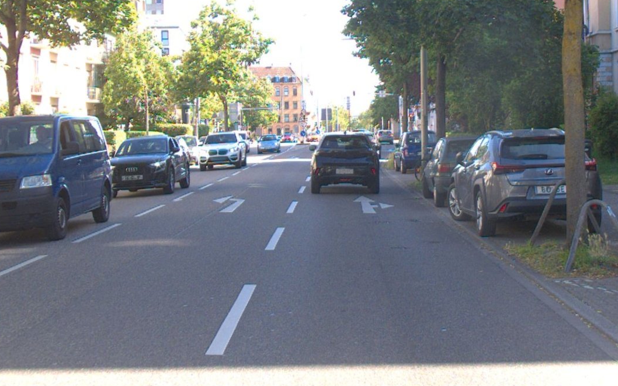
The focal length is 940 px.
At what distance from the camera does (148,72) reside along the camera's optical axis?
129 feet

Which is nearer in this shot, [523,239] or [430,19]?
[523,239]

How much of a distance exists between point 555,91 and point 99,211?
1303 cm

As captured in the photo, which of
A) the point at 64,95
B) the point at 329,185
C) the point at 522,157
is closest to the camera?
the point at 522,157

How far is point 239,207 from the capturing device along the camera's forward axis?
64.8ft

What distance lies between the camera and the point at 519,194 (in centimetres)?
1309

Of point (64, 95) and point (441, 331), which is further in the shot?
point (64, 95)

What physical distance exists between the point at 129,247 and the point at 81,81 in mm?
63085

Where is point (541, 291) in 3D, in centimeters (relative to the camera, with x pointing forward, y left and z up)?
(931, -231, -92)

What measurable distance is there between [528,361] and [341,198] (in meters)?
15.8

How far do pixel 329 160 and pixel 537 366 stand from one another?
17.1 m

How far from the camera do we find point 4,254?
44.6ft

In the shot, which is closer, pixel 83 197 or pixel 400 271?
pixel 400 271

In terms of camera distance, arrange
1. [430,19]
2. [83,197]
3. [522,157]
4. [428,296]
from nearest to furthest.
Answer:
[428,296] < [522,157] < [83,197] < [430,19]

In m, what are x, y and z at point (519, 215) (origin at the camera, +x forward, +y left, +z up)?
(13.82, -3.11, -0.32)

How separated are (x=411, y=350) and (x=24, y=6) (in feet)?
60.1

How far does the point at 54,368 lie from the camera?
642cm

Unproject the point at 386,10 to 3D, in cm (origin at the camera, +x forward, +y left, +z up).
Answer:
(2369, -196, 443)

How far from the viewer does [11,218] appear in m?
14.1

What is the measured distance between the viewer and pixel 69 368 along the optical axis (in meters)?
6.43

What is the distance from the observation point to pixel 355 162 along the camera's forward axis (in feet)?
76.7

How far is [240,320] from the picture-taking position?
26.1 feet

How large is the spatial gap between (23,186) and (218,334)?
7.99 m
